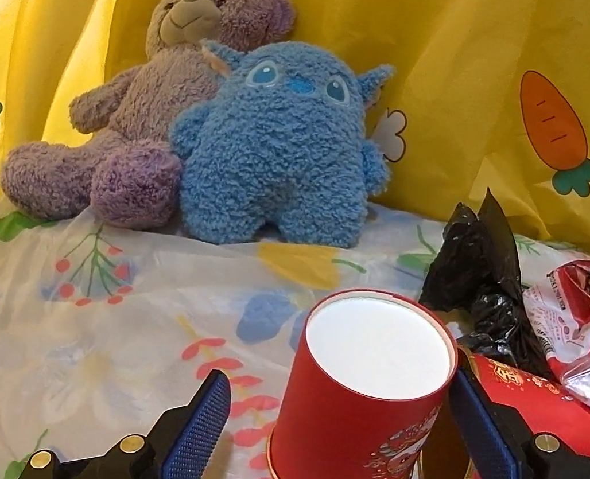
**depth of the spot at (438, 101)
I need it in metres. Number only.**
0.289

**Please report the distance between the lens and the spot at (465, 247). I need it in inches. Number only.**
7.8

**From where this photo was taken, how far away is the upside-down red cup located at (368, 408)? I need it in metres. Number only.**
0.089

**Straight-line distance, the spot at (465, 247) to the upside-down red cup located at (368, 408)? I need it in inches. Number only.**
5.8

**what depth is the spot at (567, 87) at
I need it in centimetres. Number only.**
28.6

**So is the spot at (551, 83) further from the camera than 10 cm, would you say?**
Yep.

